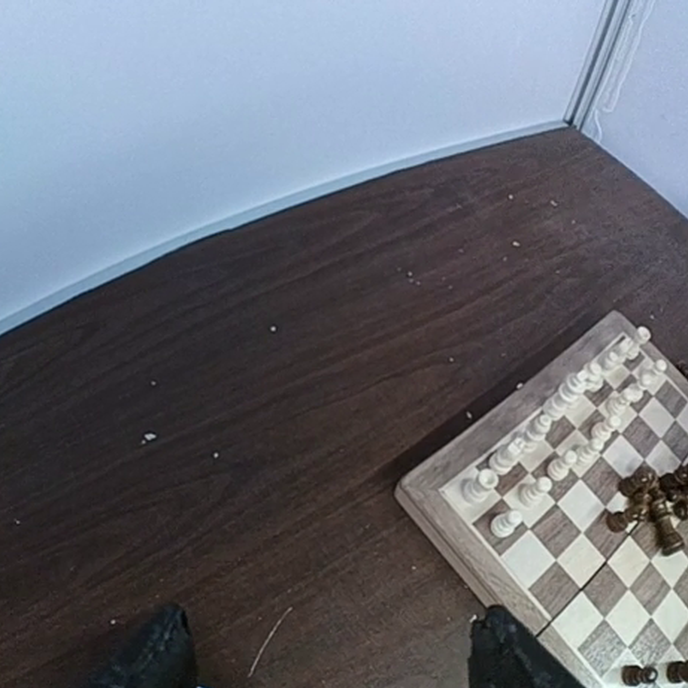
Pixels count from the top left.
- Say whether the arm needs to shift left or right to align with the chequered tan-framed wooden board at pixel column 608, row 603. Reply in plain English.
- It's right for the chequered tan-framed wooden board at pixel column 608, row 603.
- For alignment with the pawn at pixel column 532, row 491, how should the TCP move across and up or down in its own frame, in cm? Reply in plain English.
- The in-plane displacement from the gripper axis to the pawn at pixel column 532, row 491 amounts to 13.7 centimetres right and 11.9 centimetres down.
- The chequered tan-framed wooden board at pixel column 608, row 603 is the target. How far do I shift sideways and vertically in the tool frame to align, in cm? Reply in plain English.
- To center the chequered tan-framed wooden board at pixel column 608, row 603 on the tool axis, the gripper moves 19.3 centimetres right and 17.9 centimetres down.
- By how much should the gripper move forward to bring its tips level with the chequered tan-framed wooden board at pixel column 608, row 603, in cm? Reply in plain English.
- The chequered tan-framed wooden board at pixel column 608, row 603 is 13.6 centimetres ahead.
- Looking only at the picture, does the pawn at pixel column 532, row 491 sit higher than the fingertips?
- Yes.
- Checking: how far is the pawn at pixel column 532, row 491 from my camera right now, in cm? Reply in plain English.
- Estimated at 32.0 centimetres.
